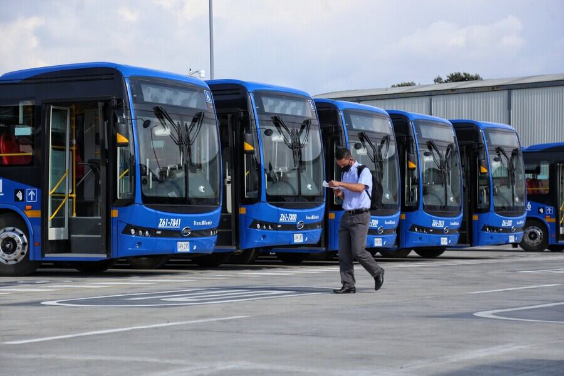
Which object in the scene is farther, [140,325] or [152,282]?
[152,282]

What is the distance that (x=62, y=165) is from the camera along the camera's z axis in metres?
18.4

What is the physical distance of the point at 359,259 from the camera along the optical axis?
44.6ft

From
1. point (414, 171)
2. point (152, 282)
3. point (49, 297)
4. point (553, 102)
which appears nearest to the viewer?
point (49, 297)

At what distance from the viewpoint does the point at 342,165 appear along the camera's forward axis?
13.9 metres

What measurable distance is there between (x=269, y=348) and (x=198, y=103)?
11.3 m

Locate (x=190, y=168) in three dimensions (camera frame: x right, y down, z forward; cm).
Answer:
(-157, -34, 1852)

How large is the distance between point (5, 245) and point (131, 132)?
324 centimetres

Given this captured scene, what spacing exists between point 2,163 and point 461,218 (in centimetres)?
1248

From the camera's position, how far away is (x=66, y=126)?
1855 centimetres

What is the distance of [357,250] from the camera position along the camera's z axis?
44.6 feet

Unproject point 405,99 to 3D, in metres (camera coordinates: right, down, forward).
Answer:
(6.85, -4.87, 59.56)

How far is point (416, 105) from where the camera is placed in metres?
59.2

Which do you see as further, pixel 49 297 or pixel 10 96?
pixel 10 96

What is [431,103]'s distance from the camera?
5847cm

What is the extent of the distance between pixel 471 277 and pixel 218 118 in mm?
6217

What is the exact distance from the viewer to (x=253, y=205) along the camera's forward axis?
20531 millimetres

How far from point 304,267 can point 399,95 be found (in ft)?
127

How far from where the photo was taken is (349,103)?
24.0 m

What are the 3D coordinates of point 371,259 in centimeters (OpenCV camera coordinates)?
(115, 91, 1380)

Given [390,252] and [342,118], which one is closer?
[342,118]

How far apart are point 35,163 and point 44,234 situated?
1.24 metres

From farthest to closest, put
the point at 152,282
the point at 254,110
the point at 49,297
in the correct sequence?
the point at 254,110, the point at 152,282, the point at 49,297
